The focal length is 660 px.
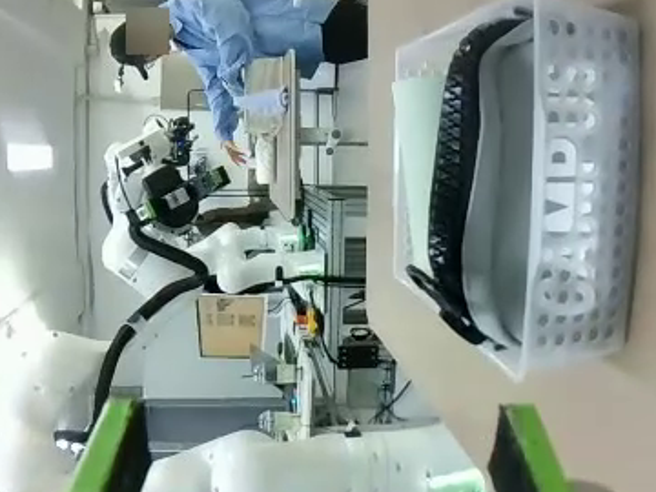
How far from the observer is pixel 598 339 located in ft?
1.25

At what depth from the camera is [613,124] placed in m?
0.34

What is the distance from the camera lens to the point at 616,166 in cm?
35.3

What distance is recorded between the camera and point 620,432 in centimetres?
43.5

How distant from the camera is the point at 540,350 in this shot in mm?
376

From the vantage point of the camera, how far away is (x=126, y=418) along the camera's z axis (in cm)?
12.4

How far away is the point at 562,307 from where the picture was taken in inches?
14.58

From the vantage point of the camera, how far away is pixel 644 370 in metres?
0.40

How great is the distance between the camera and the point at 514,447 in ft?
0.39
